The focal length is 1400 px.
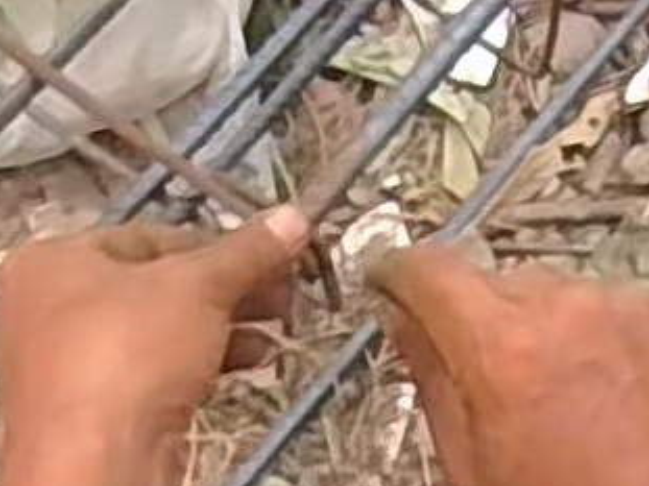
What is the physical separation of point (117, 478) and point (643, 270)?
1.466 ft

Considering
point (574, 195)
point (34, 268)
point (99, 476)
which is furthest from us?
point (574, 195)

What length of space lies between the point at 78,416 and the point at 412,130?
0.457 metres

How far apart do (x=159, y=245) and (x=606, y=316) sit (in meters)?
0.164

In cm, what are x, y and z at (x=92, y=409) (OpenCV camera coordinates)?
(-6.1, 4.4, 38.5)

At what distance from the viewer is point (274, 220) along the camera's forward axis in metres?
0.482

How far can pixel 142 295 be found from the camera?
16.55 inches

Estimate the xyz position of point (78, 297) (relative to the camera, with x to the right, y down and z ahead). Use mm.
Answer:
(-71, 16, 420)

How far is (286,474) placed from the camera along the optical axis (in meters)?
0.751

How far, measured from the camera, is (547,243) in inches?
30.75

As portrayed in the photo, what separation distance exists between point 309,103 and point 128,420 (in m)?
0.448

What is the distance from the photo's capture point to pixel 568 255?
77.1cm

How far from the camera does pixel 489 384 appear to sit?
41.1 centimetres

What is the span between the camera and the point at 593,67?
2.693 feet

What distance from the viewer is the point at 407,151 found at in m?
0.811

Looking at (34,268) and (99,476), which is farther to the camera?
(34,268)

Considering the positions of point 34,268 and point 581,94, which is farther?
point 581,94

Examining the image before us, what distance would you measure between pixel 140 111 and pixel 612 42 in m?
0.279

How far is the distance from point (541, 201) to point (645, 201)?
0.197 ft

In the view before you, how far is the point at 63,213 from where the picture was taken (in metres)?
0.804

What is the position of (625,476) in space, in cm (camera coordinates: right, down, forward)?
(8.9, 6.9, 41.0)

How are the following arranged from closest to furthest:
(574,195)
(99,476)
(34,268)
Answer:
(99,476), (34,268), (574,195)
